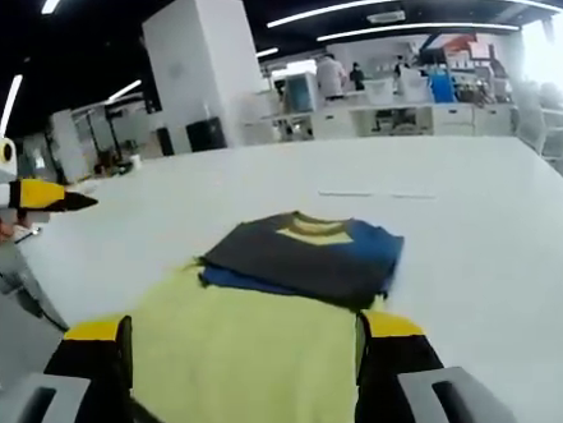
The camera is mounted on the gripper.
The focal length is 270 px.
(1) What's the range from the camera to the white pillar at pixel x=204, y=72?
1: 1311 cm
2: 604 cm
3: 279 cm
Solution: 3: 279 cm
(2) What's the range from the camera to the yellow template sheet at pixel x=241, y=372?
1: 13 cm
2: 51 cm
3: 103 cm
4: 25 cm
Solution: 4: 25 cm
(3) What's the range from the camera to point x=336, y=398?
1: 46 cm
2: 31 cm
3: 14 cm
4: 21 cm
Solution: 4: 21 cm
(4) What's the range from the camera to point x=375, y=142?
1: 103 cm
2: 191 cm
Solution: 1: 103 cm
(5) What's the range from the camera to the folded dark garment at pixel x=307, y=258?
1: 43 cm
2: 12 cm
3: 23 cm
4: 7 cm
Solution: 1: 43 cm
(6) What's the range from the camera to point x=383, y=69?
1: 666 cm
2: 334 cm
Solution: 1: 666 cm
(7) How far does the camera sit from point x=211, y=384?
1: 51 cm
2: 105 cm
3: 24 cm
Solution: 3: 24 cm
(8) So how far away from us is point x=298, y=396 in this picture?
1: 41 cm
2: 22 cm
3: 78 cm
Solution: 2: 22 cm
